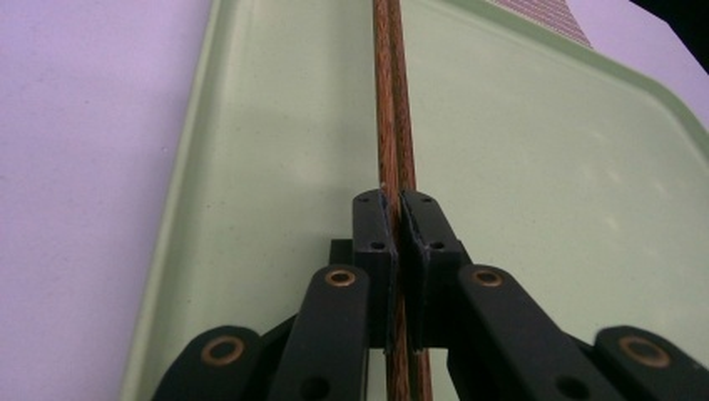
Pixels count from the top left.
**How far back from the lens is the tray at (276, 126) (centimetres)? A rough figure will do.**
roughly 13 cm

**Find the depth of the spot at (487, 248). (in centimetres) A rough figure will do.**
roughly 14 cm

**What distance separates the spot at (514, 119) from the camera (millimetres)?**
roughly 201 mm

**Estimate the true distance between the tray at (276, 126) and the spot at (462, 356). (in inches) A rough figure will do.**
roughly 4 in

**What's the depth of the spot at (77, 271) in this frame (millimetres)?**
roughly 86 mm

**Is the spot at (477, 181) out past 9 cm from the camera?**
yep

